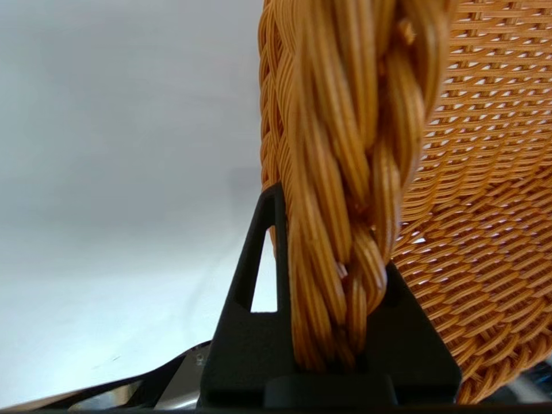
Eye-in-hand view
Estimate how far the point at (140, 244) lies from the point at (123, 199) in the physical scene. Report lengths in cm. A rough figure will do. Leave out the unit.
4
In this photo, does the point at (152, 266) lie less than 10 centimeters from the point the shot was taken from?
no
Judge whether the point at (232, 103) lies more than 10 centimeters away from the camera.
yes
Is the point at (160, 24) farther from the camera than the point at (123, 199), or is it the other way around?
point at (123, 199)
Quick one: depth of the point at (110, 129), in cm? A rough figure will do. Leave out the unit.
21
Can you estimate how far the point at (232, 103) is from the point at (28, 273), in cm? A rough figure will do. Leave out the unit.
16
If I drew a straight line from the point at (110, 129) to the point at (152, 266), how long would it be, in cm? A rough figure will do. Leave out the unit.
11
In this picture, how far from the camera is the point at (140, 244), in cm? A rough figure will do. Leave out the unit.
26
